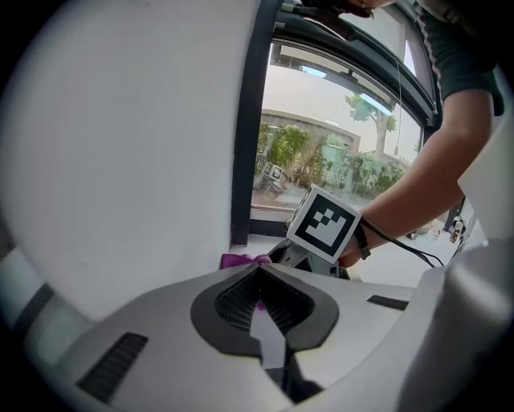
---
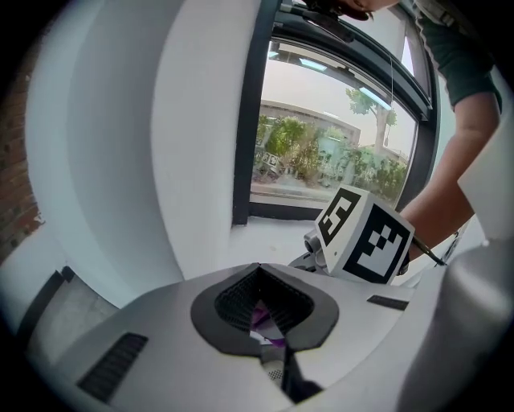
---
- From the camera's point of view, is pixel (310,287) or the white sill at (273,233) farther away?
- The white sill at (273,233).
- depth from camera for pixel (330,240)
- 9.3 centimetres.
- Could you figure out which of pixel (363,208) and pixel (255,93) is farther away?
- Pixel (255,93).
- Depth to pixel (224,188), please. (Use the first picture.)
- 19.2 centimetres.
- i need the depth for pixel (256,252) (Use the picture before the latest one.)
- 28.6 centimetres.
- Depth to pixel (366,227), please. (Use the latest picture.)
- 6.7 centimetres.
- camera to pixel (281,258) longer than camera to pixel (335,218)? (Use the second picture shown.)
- Yes.
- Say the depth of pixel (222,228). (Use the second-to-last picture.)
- 21.0 centimetres.
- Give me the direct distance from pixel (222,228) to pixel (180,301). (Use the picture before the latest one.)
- 16.3 centimetres.
